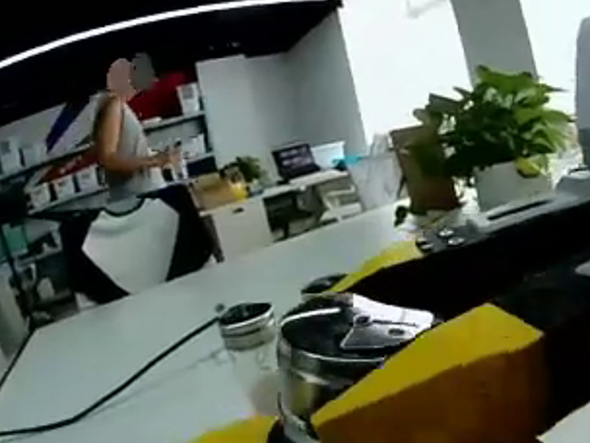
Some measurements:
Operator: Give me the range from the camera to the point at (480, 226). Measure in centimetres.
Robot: It's 12.9 cm away.
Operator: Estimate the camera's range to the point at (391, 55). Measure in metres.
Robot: Looks like 3.619 m.
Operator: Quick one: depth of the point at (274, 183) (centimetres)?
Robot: The camera is 356.3 cm from the point at (274, 183).
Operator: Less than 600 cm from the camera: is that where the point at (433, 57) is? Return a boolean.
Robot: True
